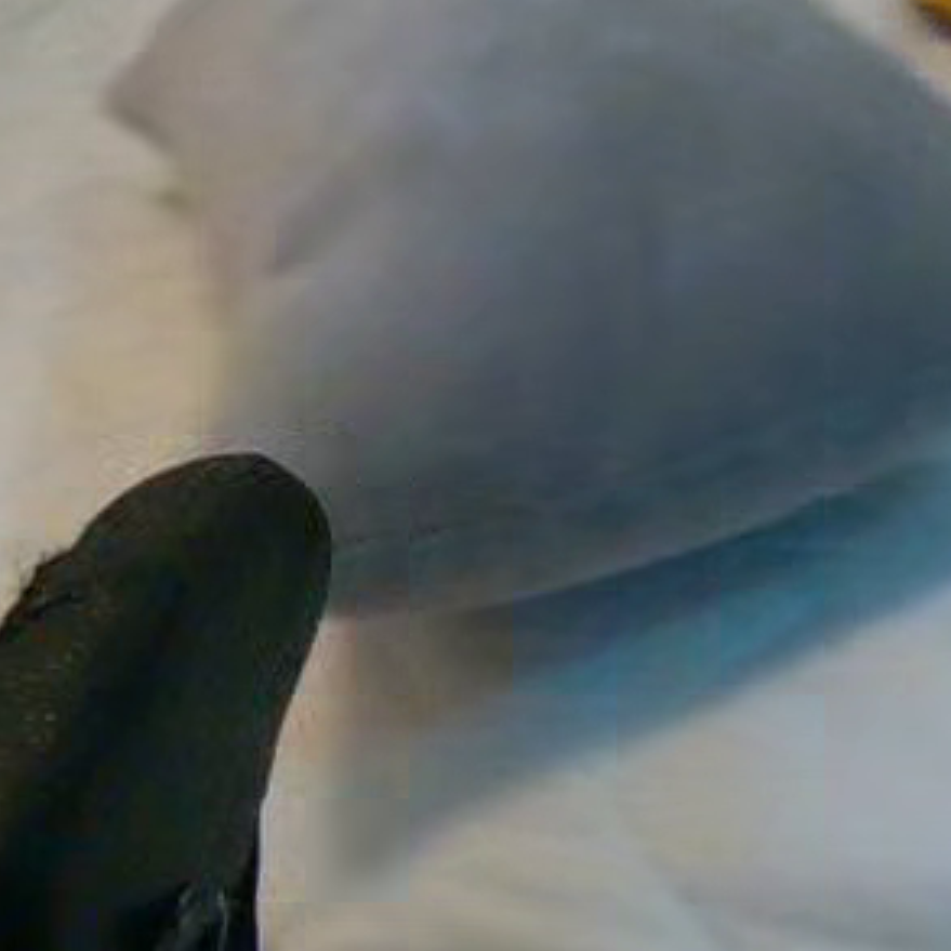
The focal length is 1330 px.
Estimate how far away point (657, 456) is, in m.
0.312
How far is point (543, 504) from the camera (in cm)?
30.6
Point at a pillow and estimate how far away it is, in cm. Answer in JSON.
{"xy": [605, 258], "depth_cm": 30.3}
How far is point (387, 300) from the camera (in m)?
0.297
